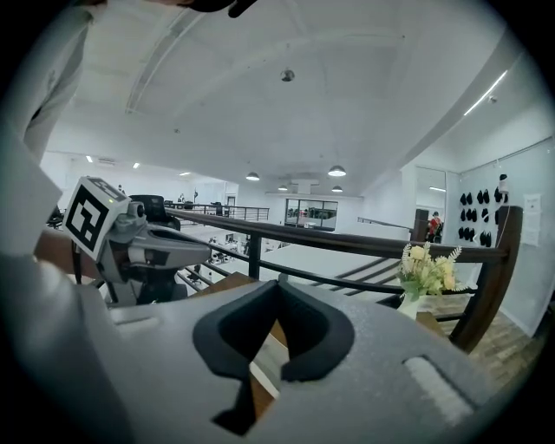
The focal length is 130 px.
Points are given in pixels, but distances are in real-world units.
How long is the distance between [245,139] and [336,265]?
3898 mm

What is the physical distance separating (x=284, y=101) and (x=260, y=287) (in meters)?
3.281

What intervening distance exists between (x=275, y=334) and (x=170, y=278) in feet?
1.189

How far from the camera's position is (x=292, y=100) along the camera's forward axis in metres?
2.144

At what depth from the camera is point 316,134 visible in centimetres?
307.7

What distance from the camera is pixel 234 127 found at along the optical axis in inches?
117.76

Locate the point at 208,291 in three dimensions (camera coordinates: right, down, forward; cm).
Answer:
(-29.8, 31.8, 50.0)

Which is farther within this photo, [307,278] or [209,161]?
[209,161]

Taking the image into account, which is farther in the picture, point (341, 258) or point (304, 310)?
point (341, 258)

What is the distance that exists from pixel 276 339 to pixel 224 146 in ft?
15.373

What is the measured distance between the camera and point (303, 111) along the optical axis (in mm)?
2411

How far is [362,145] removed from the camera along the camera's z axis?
3.045m

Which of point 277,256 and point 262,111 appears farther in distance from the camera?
point 262,111

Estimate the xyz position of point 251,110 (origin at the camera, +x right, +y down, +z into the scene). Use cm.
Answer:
(-57.2, -247.2, 246.1)

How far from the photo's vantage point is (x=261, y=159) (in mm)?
4494

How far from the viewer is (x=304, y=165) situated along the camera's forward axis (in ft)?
15.409

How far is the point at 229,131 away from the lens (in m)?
3.110

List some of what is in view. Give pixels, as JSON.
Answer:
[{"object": "case", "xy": [268, 357]}]
